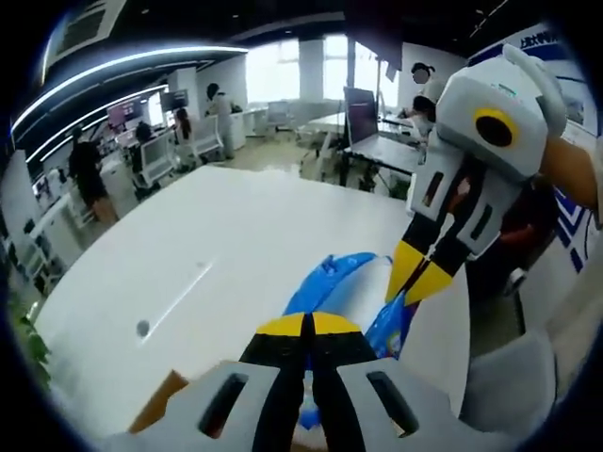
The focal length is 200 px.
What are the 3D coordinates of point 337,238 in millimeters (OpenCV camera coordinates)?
(69, 35, 478)

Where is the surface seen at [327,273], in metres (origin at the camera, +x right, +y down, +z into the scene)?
(0.013, 0.036, 0.141)

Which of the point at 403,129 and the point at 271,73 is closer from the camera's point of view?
the point at 403,129

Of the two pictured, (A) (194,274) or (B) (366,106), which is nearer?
(A) (194,274)

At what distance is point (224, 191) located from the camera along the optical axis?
0.686 metres

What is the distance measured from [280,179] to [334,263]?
0.650 metres

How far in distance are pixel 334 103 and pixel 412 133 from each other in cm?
297.6

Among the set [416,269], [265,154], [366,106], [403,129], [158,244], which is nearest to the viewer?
[416,269]

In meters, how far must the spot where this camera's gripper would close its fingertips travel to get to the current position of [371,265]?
0.058

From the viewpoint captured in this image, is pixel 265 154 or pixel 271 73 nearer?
pixel 265 154

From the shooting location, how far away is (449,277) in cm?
10.4

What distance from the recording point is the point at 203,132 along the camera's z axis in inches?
91.56

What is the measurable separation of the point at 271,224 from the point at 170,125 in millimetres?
3341

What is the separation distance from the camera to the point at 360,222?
20.73 inches

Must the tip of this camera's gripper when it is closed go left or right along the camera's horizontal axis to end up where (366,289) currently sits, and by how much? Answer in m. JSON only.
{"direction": "right", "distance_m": 0.043}

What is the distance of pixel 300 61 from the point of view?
11.659 ft

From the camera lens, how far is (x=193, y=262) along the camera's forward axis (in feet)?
1.357

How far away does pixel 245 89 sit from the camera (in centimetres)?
424.4

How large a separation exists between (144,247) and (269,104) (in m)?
4.486

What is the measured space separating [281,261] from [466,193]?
0.374m

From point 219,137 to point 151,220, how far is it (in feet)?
8.483

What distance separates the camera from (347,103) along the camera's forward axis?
0.594 meters

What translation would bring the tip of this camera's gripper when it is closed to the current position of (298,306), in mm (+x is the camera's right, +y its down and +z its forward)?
(-5, 8, 8)

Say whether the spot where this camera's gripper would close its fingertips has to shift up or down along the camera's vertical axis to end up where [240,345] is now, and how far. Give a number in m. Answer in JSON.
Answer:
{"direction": "down", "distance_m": 0.149}

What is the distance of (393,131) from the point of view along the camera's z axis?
5.104 ft

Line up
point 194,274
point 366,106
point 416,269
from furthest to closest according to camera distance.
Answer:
point 366,106 → point 194,274 → point 416,269

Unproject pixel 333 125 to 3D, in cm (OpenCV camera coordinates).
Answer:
(24.7, -101.9, 187.4)
